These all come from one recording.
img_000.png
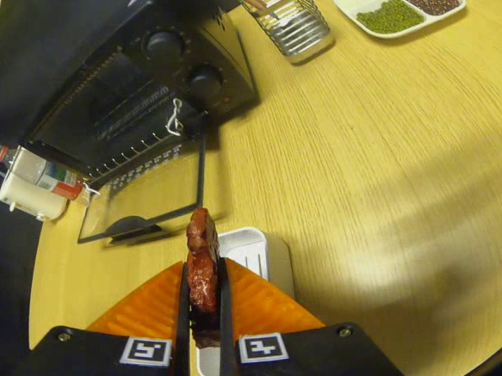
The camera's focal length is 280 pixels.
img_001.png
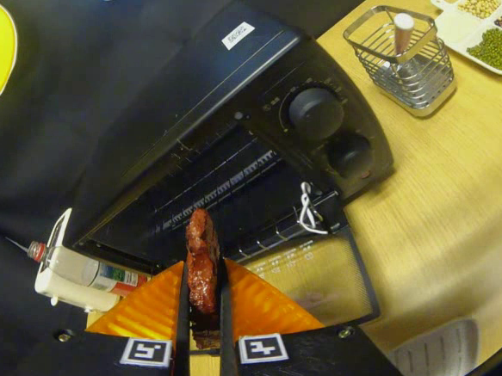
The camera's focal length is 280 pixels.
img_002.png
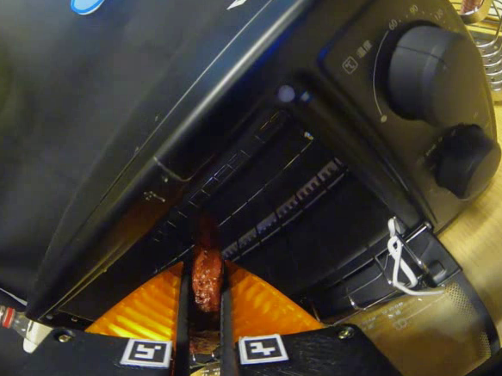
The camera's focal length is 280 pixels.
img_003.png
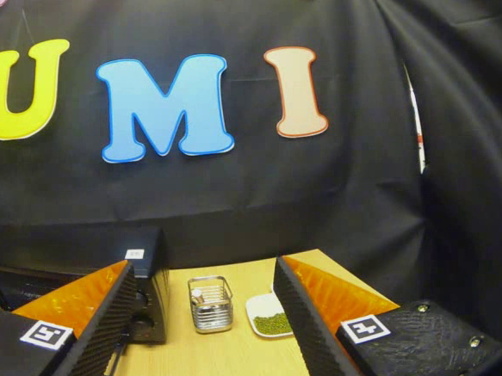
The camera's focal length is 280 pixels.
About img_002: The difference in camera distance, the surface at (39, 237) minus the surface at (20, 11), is 253 mm.
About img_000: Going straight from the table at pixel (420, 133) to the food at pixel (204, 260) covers 206 mm.
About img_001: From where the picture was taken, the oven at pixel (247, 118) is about 155 mm away.
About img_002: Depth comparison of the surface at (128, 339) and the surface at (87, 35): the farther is the surface at (87, 35).
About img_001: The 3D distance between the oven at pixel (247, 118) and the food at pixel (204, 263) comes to 94 mm.
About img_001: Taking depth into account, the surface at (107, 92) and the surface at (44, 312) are 1107 mm apart.
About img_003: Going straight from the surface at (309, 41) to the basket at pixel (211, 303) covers 827 mm.
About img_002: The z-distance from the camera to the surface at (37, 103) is 310 mm.
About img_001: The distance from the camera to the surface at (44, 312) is 833 mm.
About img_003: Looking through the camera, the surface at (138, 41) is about 584 mm away.
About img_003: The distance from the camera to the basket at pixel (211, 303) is 427 mm.
